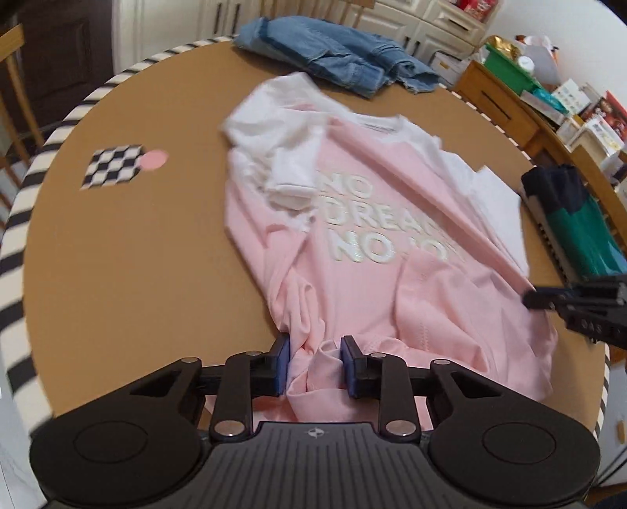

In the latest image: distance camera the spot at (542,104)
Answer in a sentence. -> Its depth is about 63.9 centimetres.
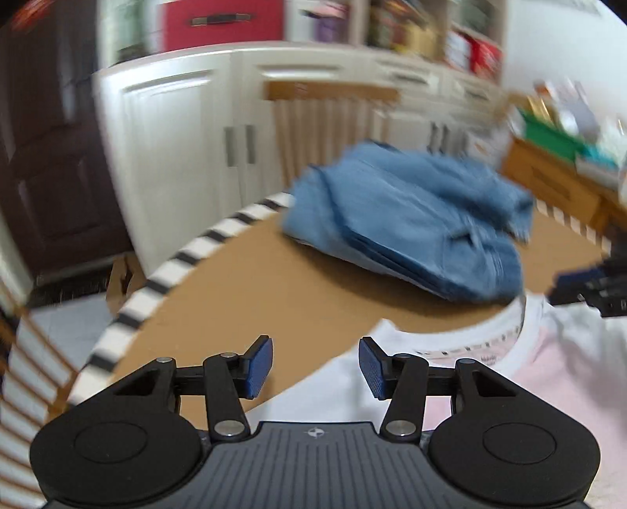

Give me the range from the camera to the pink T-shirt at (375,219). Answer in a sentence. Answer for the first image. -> Its depth is about 20.9 centimetres.
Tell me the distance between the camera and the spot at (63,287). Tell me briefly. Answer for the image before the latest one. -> 12.4 centimetres.
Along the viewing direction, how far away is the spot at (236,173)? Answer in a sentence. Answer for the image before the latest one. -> It's about 18.7 centimetres away.
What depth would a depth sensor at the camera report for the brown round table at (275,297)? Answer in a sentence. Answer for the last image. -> It's roughly 22.6 centimetres from the lens.
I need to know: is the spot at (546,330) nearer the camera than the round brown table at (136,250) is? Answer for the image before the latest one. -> no
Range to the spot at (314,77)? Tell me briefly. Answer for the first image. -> Approximately 33.0 centimetres.
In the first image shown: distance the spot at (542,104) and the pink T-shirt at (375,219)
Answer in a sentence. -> My estimate is 98.6 centimetres.
